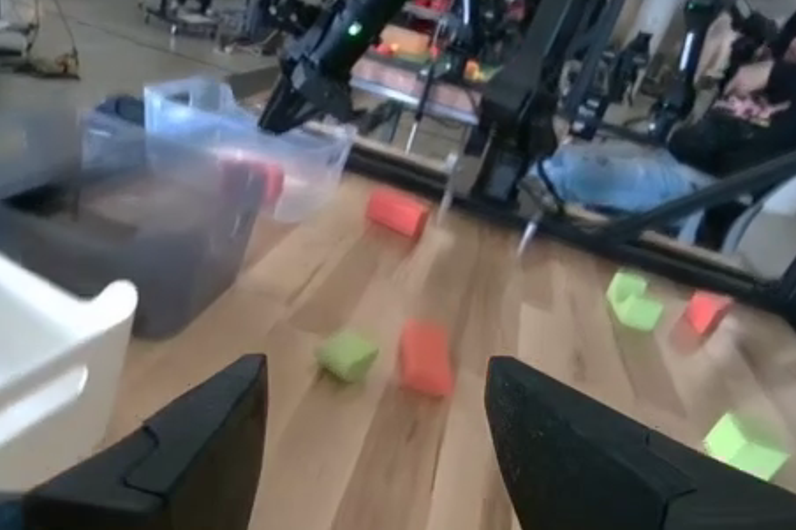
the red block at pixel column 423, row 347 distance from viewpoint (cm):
40.7
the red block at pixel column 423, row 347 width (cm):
3.5
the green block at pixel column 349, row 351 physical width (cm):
3.4
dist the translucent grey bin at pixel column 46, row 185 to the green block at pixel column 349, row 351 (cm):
29.7
